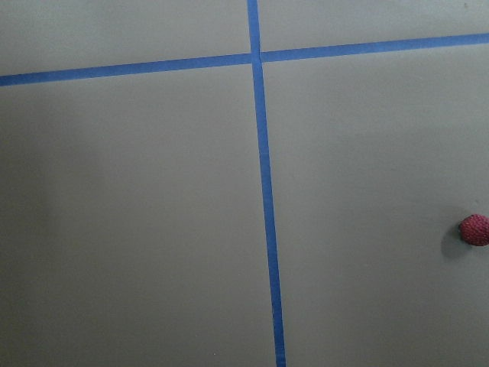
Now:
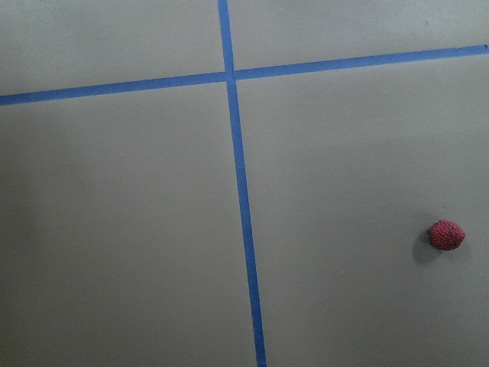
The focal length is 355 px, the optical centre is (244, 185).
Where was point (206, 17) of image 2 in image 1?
out of view
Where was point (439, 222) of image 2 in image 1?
[472, 217]
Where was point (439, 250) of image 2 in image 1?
[470, 245]
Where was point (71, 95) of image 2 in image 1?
[90, 75]
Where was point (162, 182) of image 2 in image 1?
[183, 167]
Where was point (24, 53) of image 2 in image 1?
[43, 30]
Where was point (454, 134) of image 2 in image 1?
out of view
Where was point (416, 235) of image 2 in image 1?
[445, 230]
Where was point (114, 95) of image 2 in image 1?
[135, 75]
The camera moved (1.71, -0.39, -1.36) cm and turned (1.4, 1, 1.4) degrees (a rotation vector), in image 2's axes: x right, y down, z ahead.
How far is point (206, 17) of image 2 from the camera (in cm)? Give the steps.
In image 1: out of view, so can't triangulate
Depth by eye ~ 35.9 cm
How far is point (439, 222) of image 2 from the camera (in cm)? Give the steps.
In image 1: (472, 217)
Lens distortion: small
Corrected for the turn = (472, 217) rotated by (-1.4, -1, -1.4) degrees = (465, 220)
Parallax in x = 465 - 439 = 26 px
Pixels from centre = 465 - 244 = 221 px
Depth = (focal length * move right - pixels from centre * move ahead) / parallax = (355 * 1.71 - 221 * (-1.36)) / 26 = (607.05 - (-300.56)) / 26 = 907.61 / 26 = 34.9 cm
